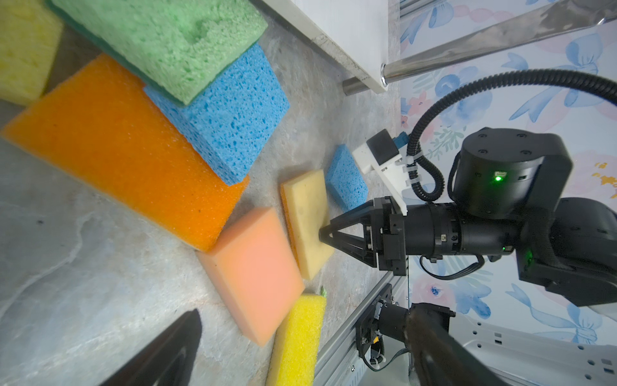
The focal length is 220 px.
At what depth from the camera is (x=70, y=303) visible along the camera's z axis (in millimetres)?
123

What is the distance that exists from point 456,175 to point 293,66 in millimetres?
220

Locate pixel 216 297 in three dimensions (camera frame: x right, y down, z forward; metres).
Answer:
(-0.078, 0.082, 0.193)

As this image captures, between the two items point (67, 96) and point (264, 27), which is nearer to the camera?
point (67, 96)

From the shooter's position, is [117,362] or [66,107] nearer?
[66,107]

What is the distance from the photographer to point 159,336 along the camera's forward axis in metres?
0.076

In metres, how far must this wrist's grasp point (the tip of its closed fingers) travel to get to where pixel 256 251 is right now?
0.103

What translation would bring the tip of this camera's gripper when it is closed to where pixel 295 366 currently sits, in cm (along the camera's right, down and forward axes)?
(-0.8, 13.0, 15.5)

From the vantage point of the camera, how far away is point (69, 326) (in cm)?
12.2

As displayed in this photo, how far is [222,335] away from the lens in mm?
198

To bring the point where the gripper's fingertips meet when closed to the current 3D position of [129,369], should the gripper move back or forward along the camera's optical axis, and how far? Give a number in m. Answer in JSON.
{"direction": "back", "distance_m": 0.032}

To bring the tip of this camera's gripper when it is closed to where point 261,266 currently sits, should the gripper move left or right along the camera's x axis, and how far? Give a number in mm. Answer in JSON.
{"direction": "left", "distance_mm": 37}

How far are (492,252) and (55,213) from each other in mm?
359

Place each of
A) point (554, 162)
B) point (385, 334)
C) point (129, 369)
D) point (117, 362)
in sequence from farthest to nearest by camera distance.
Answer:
point (385, 334), point (554, 162), point (117, 362), point (129, 369)

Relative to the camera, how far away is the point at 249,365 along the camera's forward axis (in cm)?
22.2

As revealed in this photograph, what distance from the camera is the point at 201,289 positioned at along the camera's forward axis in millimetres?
181

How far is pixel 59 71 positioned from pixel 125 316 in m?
0.140

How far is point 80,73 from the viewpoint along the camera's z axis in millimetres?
110

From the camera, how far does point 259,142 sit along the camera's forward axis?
18.7cm

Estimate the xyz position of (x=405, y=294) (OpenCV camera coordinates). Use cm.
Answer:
(33.0, 29.0, 69.9)

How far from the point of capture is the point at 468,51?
0.267 metres

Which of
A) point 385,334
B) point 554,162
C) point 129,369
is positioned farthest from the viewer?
point 385,334

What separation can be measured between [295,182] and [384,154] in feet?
0.335

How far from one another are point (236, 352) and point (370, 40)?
0.379m

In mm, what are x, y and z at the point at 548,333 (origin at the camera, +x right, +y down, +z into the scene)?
(616, 317, 542)

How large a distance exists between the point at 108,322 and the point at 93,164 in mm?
93

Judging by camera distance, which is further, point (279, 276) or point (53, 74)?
point (279, 276)
